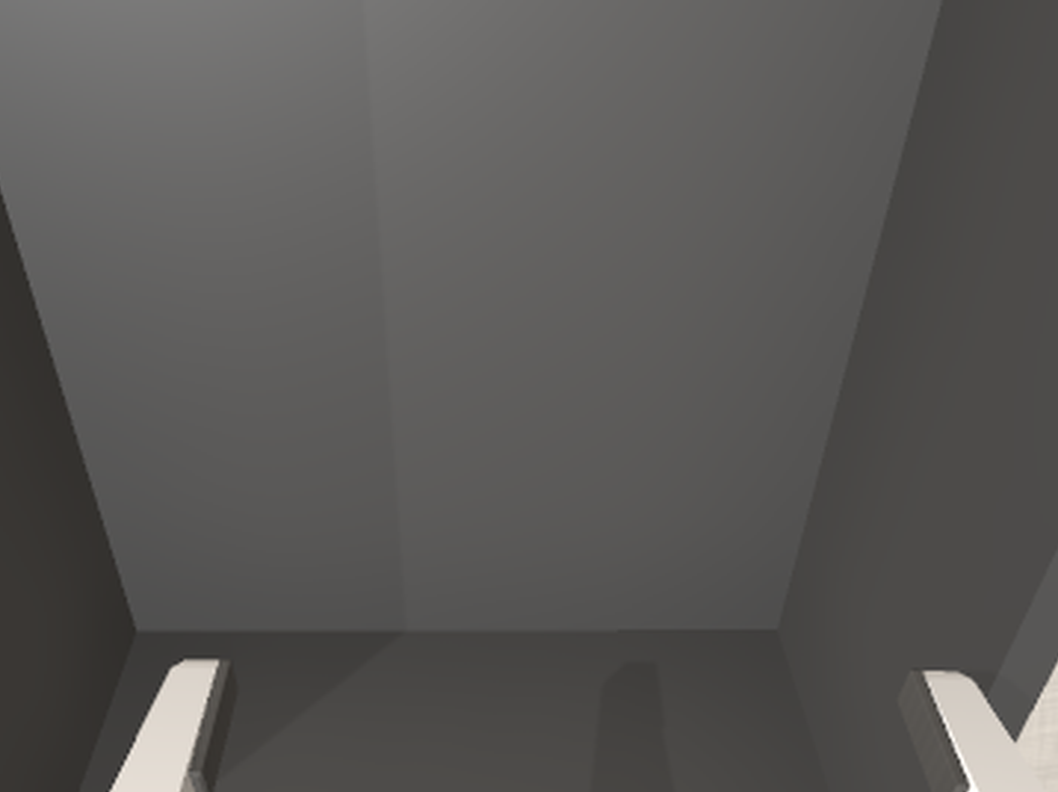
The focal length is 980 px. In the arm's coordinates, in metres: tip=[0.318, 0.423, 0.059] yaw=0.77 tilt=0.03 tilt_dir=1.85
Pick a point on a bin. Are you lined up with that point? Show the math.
Bin: at (459, 344)
Spot straight below the gripper: (534, 334)
Offset right in the picture ≈ -0.013 m
Offset up in the picture ≈ -0.002 m
Picture right, in the arm's axes = (cos(yaw), sin(yaw)) = (cos(0.77), sin(0.77)) = (0.718, 0.696)
Picture up, in the arm's axes = (-sin(yaw), cos(yaw)) = (-0.696, 0.718)
Move = offset right × picture right + offset up × picture up = -0.013 × (0.718, 0.696) + (-0.002) × (-0.696, 0.718) = (-0.008, -0.010) m
New position = tip + move = (0.318, 0.423) + (-0.008, -0.010) = (0.310, 0.413) m
Distance to move = √((-0.008)² + (-0.010)²) = 0.013 m
Lined up (within 0.02 m)? 0.013 < 0.02, so yes
